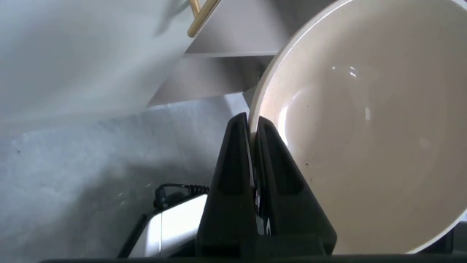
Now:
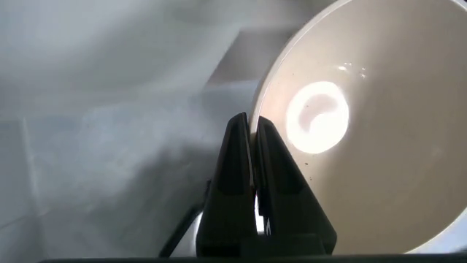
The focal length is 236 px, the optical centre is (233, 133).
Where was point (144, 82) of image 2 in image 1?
[94, 103]
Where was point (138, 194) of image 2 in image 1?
[80, 217]
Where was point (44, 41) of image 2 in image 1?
[21, 67]
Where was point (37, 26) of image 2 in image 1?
[22, 56]
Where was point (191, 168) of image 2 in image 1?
[135, 185]
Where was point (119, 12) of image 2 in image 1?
[93, 48]
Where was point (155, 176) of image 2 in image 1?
[98, 196]
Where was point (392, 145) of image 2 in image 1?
hidden
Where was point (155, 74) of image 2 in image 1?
[105, 96]
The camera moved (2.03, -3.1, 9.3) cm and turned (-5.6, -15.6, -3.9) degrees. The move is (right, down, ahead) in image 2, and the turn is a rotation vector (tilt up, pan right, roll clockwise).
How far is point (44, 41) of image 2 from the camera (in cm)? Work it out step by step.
In image 1: (21, 67)
Lens distortion: too large to triangulate
Depth ≈ 21.9 cm
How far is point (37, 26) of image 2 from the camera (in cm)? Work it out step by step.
In image 1: (22, 56)
Lens distortion: too large to triangulate
Depth ≈ 19.6 cm
